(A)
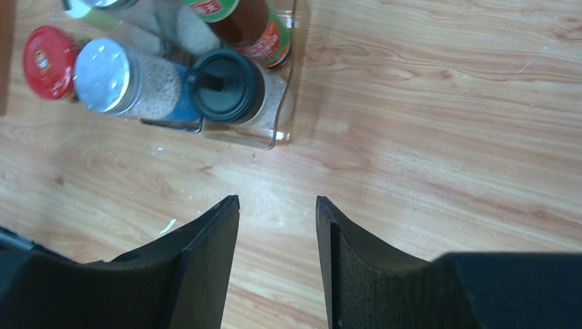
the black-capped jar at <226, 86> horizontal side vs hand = Left
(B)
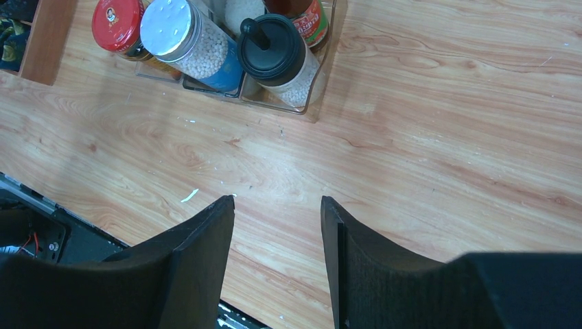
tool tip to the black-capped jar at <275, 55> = 16.5 centimeters
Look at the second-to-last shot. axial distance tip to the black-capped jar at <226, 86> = 12.1 centimeters
